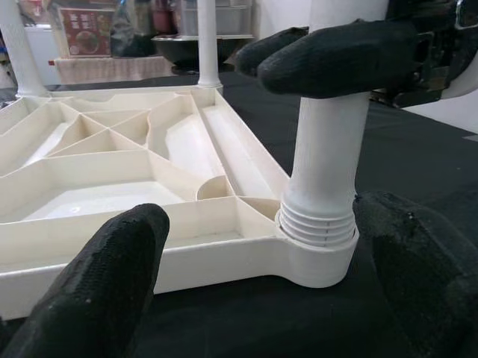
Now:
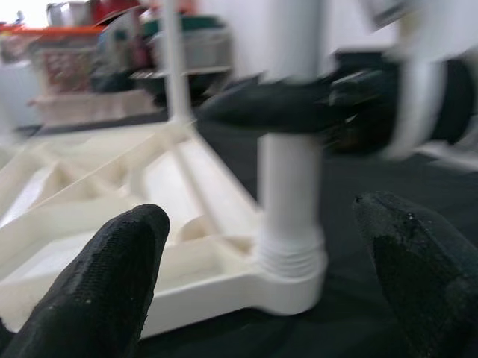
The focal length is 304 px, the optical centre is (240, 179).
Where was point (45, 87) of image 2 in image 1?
[64, 48]
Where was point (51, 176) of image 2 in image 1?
[73, 127]
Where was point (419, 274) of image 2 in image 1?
on the gripper
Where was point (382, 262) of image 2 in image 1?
on the gripper
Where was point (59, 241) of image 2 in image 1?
[79, 190]
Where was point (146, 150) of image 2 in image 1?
[167, 110]
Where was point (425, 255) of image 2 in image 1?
on the gripper
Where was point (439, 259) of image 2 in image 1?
on the gripper
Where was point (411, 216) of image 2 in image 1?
on the gripper
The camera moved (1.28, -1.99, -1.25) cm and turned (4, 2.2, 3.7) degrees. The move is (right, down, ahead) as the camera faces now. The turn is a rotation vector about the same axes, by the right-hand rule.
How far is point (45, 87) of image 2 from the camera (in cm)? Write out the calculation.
In image 1: (64, 48)
Lens distortion: small
Without the rotation = (64, 48) rotated by (-4, -2.2, -3.7) degrees = (45, 82)
Disparity in y = 82 - 87 = -5 px, too small to triangulate
Depth by eye ~ 117.8 cm
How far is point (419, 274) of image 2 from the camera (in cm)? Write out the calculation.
In image 1: it moves with the camera, so can't triangulate
Depth by eye ~ 6.9 cm
